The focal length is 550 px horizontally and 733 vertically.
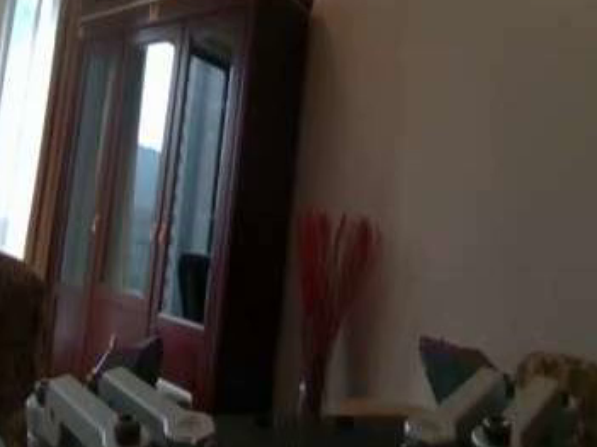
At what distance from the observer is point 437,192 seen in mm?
2296

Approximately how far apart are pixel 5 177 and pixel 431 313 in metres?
2.634

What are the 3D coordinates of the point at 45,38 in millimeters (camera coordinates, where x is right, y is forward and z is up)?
(-1665, 3464, 912)

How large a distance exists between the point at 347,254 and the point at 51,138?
2.051m

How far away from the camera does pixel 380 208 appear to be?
7.991 ft

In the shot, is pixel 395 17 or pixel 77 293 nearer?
pixel 395 17

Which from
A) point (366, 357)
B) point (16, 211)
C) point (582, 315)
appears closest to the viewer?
point (582, 315)

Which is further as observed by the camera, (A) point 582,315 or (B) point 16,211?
(B) point 16,211

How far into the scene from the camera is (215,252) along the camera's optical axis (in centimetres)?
243.0

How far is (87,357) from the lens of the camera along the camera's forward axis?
2.832 m

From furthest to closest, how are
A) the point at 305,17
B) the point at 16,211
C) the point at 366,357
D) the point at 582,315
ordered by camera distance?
the point at 16,211 → the point at 305,17 → the point at 366,357 → the point at 582,315

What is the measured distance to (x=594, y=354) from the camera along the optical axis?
6.313 ft

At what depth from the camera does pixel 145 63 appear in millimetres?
2930

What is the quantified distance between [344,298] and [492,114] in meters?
0.816

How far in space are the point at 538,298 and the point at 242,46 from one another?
4.709 ft

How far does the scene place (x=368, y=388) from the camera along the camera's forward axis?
2372 mm

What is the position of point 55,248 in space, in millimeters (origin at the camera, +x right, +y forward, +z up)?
(-1491, 3302, -115)

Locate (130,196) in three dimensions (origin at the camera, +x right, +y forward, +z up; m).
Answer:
(-0.889, 2.857, 0.110)

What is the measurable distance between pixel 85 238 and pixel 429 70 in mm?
1987

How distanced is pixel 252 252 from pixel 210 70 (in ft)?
2.294

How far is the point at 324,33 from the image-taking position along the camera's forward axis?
2.707 metres

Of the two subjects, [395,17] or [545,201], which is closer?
[545,201]

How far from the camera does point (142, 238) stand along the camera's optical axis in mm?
2788
